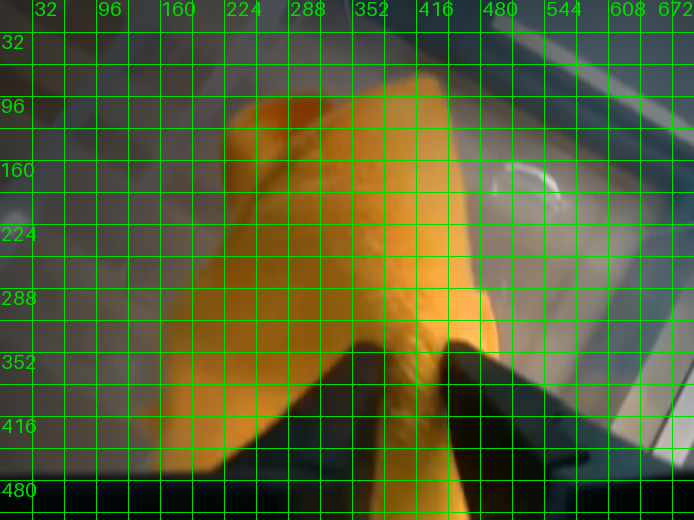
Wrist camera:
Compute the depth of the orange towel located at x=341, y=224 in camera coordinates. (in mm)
112
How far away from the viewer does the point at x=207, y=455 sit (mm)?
124
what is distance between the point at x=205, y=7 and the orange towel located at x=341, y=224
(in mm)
234
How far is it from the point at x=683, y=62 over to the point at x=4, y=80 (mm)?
365
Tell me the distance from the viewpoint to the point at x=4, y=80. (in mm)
285
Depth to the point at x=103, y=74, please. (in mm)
286
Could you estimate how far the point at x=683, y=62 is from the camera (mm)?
284
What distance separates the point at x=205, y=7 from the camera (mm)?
291
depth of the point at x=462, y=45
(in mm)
279
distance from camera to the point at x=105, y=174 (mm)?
277
